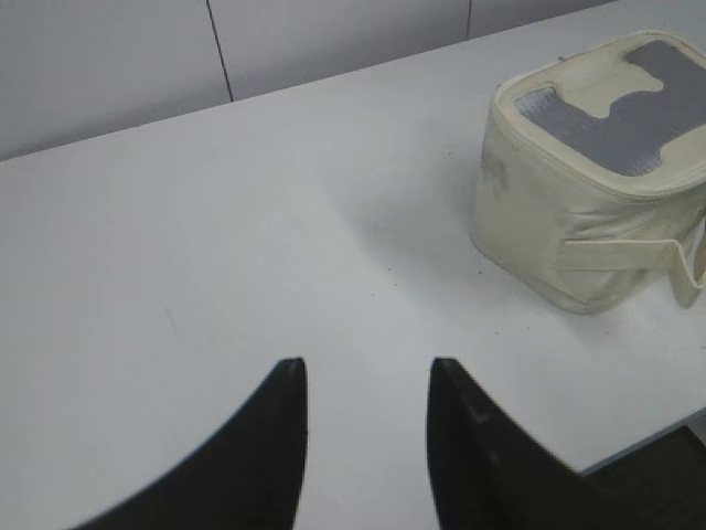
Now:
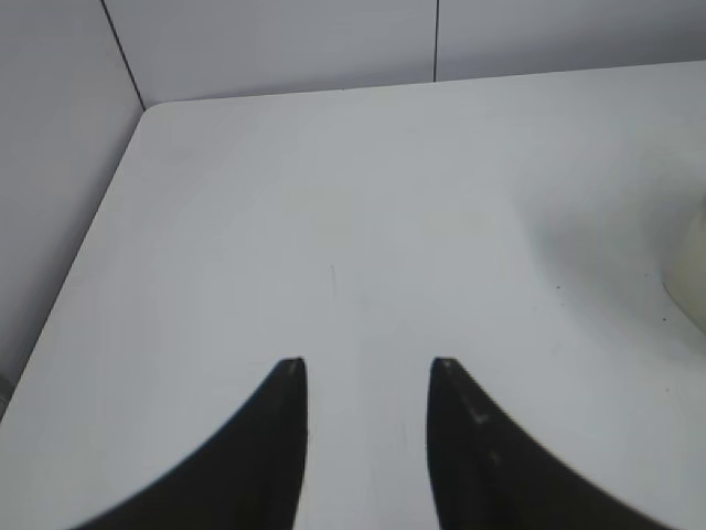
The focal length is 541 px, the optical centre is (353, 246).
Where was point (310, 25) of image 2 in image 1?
[82, 65]
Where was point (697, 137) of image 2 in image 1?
[470, 110]
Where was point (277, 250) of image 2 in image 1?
[100, 308]
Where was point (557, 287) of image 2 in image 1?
[387, 269]
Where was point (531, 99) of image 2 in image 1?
[325, 103]
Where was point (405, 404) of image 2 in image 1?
hidden
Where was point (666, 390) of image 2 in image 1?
[496, 333]
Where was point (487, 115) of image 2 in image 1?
[288, 124]
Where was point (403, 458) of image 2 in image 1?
hidden
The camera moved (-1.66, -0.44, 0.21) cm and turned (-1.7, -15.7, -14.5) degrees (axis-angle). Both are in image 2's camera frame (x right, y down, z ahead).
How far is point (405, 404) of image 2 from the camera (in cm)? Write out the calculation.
Same point in image 1: hidden, so can't triangulate
Depth ≈ 40.0 cm
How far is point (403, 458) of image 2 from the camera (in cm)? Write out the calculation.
Same point in image 1: hidden, so can't triangulate
Depth ≈ 37.3 cm
